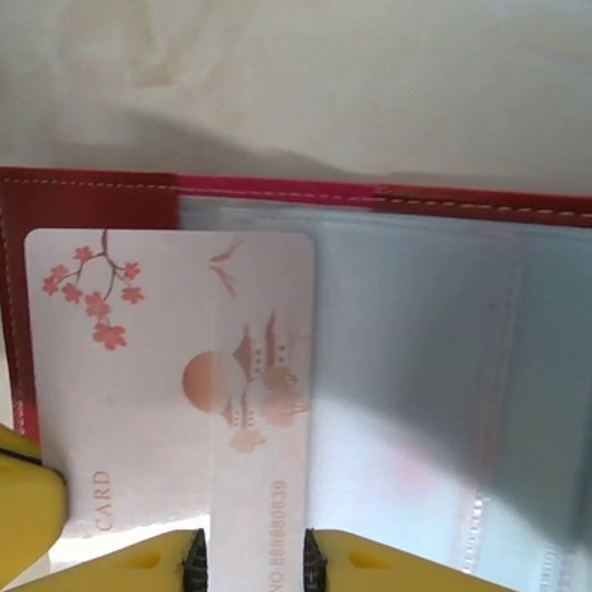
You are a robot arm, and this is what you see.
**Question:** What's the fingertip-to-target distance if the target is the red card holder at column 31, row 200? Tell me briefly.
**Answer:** Distance is 10.9 centimetres.

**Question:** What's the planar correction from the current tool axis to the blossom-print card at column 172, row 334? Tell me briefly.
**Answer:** Go 1.6 centimetres to the left and 2.3 centimetres up.

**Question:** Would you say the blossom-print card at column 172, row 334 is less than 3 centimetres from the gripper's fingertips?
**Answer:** No

